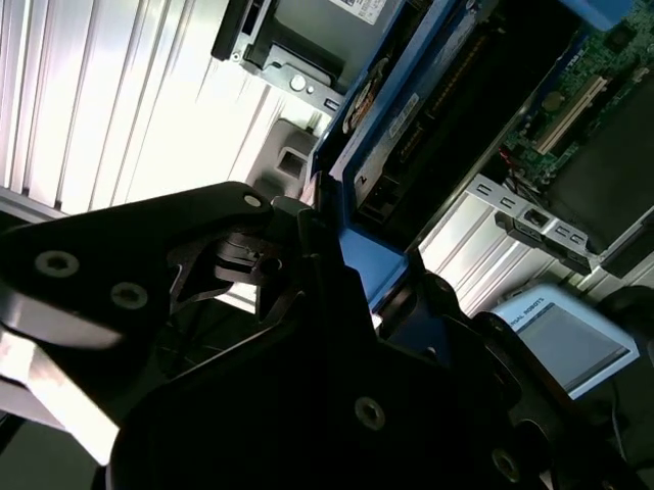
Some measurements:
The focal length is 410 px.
> So which is further, the surface at (72, 69) or the surface at (536, 410)?
the surface at (72, 69)
> Let me know whether the surface at (90, 431) is farther from the camera than 10 centimeters. Reply YES or NO.
NO
> Which of the surface at (412, 280) and the surface at (565, 107) is at the greater distance from the camera?
the surface at (565, 107)
> closer to camera: the surface at (382, 129) or the surface at (220, 82)?
the surface at (382, 129)
> Distance, the surface at (565, 107) to the surface at (412, 280)?
37.9 centimeters
> Length of the straight line joining the surface at (536, 410) and the surface at (72, 69)?
51.0 centimeters
> Q: distance between the surface at (90, 431) and the surface at (220, 82)?
42.1 centimeters
